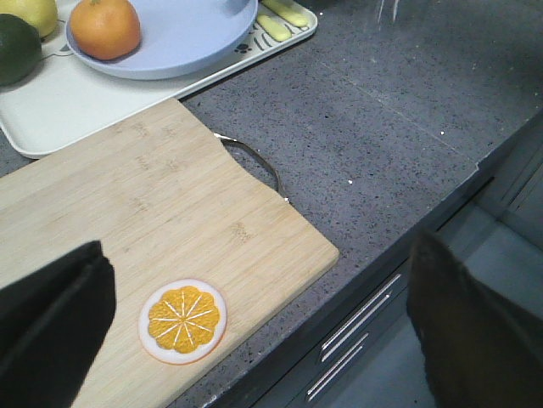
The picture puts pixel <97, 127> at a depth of 16.5 inches.
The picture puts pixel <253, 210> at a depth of 13.4 inches.
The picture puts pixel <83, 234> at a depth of 12.8 inches.
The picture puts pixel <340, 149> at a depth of 16.0 inches.
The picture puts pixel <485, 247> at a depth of 50.1 inches.
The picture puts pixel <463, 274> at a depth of 3.3 inches.
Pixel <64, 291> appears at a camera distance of 3.1 inches.
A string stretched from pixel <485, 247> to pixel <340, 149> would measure 42.0 inches.
